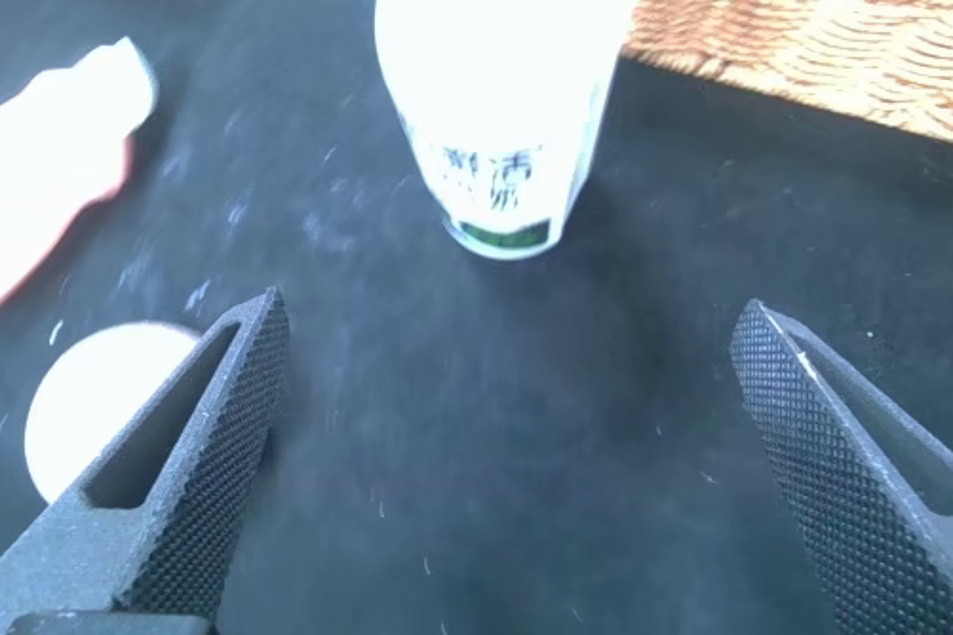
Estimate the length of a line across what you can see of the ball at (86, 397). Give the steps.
True size ≈ 6.4 cm
Endpoints: (27, 463), (155, 322)
Size in pixels = √((155 − 27)² + (463 − 322)²) = 190 px
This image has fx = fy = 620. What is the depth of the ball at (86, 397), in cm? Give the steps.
Depth = focal length × true size / size in pixels = 620 × 6.4 / 190 = 20.9 cm
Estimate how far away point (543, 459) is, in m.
0.221
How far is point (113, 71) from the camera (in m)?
0.237
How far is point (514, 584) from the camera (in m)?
0.216
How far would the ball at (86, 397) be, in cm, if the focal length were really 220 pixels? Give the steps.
Depth = focal length × true size / size in pixels = 220 × 6.4 / 190 = 7.4 cm
